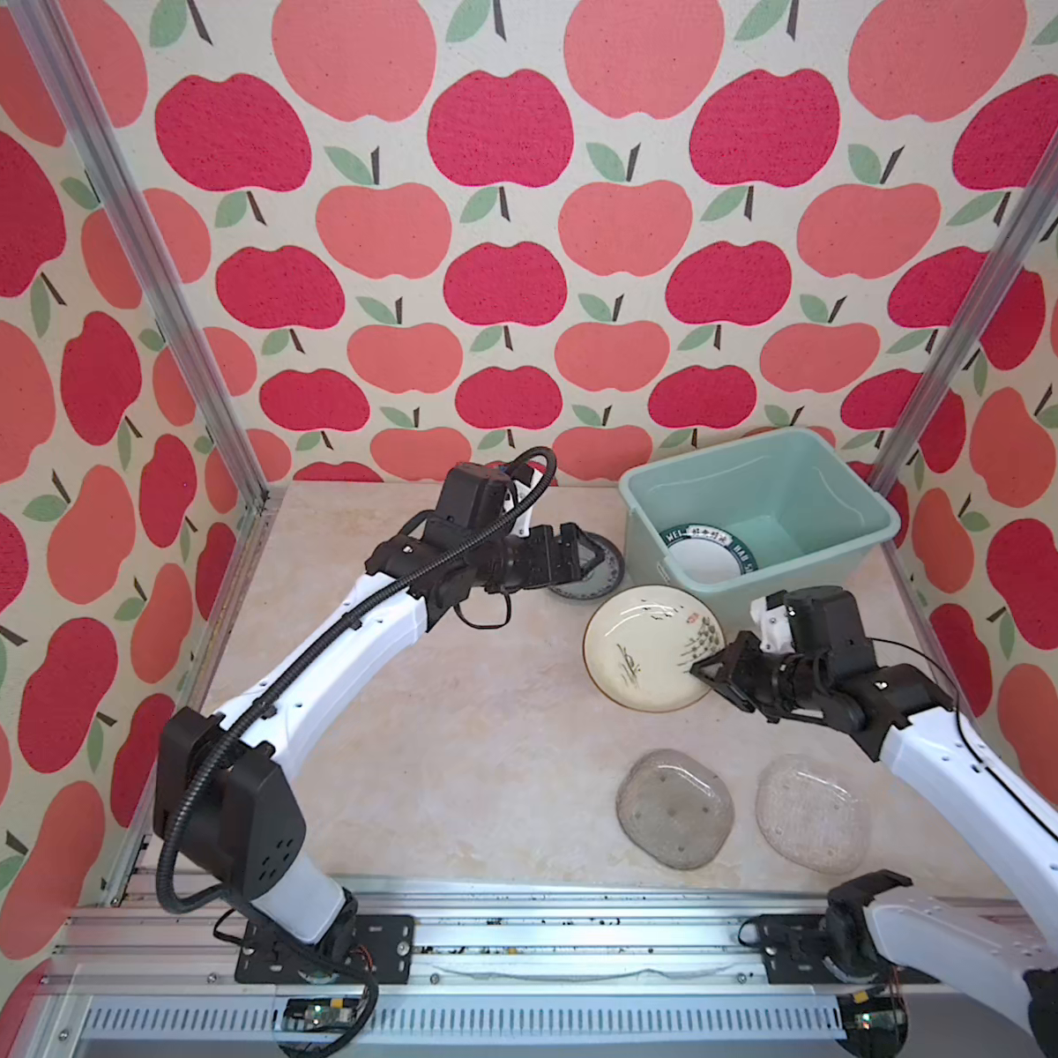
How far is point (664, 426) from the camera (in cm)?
117.0
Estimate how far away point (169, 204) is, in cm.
86.9
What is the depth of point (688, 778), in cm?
88.2
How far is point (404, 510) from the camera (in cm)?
121.7
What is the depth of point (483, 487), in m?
0.613
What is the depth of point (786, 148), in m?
0.842
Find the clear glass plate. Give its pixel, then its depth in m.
(812, 812), 0.857 m
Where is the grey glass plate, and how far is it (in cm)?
(674, 808), 86.7 cm
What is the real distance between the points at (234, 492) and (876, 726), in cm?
112.7
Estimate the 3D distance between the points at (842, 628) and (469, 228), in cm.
71.6
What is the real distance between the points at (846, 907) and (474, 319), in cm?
91.5
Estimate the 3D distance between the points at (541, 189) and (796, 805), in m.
0.900
